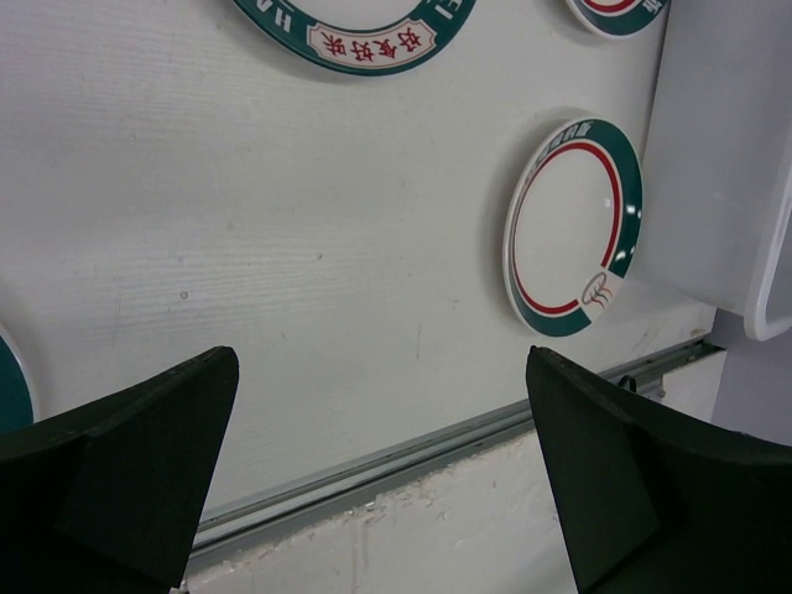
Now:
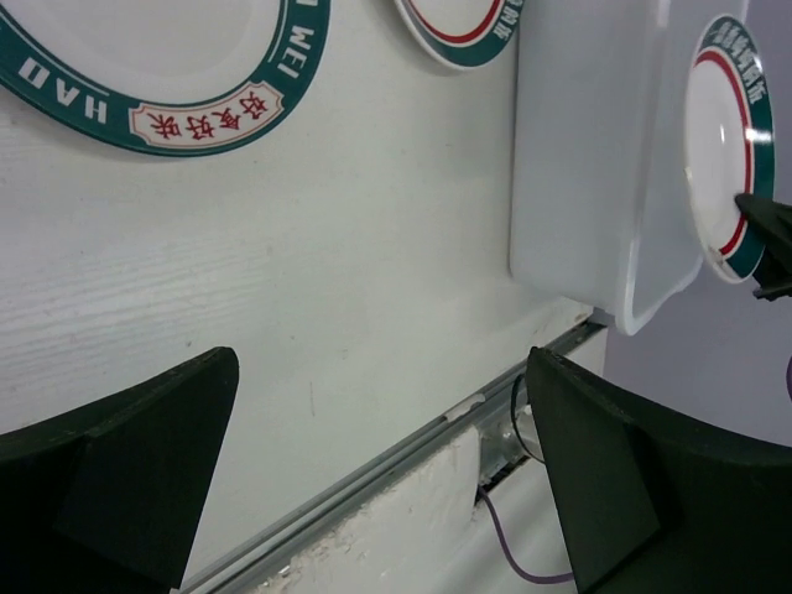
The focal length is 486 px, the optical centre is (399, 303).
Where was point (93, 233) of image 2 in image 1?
[261, 134]
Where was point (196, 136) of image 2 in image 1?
[358, 58]
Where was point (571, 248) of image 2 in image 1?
[701, 235]
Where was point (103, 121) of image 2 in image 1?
[287, 30]
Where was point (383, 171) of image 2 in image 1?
[515, 129]
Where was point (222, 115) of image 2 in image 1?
[381, 44]
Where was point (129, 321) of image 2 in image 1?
[276, 221]
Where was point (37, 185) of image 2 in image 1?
[226, 82]
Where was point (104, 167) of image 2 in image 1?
[278, 77]
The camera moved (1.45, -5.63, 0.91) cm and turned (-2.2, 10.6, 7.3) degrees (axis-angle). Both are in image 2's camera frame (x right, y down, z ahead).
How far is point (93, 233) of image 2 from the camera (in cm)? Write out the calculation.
Match in image 1: (261, 134)
Lens distortion: small
With the camera's turn undone = (261, 134) rotated by (2.2, -10.6, -7.3) degrees = (130, 125)
Parallax in y = 125 − 233 = -108 px
Pixels from centre = 125 − 303 = -178 px
Depth = (focal length × move down − pixels from centre × move ahead) ÷ parallax = (486 × (-5.63) − (-178) × 0.91) ÷ (-108) = (-2736.18 − (-161.98)) ÷ (-108) = -2574.2 ÷ (-108) = 23.8 cm
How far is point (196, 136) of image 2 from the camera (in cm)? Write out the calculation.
Match in image 1: (358, 58)
Lens distortion: small
With the camera's turn undone = (358, 58) rotated by (2.2, -10.6, -7.3) degrees = (229, 37)
Parallax in y = 37 − 136 = -99 px
Pixels from centre = 37 − 303 = -266 px
Depth = (focal length × move down − pixels from centre × move ahead) ÷ parallax = (486 × (-5.63) − (-266) × 0.91) ÷ (-99) = (-2736.18 − (-242.06)) ÷ (-99) = -2494.12 ÷ (-99) = 25.2 cm
